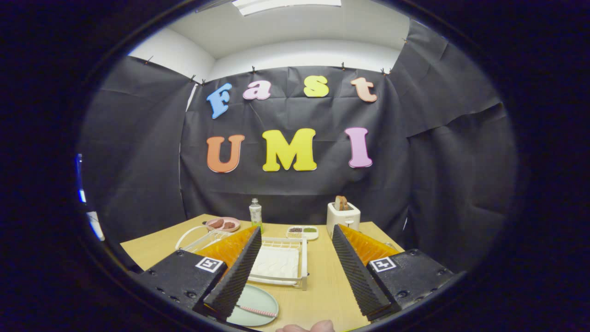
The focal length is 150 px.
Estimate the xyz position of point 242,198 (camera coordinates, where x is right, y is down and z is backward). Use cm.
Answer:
(-38.2, 22.2, -93.6)

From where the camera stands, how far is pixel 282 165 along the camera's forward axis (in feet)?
3.090

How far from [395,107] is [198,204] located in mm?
1746

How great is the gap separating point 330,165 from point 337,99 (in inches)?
21.98

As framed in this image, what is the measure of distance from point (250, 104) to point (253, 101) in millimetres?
42

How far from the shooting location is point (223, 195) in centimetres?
93.7

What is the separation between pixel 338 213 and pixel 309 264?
0.272m

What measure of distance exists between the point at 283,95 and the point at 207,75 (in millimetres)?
1051

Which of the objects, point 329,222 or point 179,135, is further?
point 179,135

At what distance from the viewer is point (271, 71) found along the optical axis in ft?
3.202

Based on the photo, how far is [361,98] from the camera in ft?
3.043

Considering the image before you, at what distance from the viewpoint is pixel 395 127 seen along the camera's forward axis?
34.58 inches

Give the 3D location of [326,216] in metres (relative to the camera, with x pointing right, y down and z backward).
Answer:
(0.175, 0.342, -0.905)

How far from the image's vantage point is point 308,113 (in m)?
0.950

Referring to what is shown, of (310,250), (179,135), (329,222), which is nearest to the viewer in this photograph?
(310,250)

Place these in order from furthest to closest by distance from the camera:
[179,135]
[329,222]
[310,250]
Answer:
[179,135]
[329,222]
[310,250]

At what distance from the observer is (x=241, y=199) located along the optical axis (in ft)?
3.067

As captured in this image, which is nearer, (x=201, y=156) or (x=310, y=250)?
(x=310, y=250)

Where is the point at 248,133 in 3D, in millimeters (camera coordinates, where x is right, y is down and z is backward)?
(-350, -291, -957)

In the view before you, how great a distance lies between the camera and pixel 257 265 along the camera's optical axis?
14.42 inches

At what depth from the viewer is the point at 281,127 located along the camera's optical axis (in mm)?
955

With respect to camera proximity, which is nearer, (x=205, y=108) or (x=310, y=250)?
(x=310, y=250)

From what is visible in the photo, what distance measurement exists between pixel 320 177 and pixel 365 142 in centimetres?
41.0
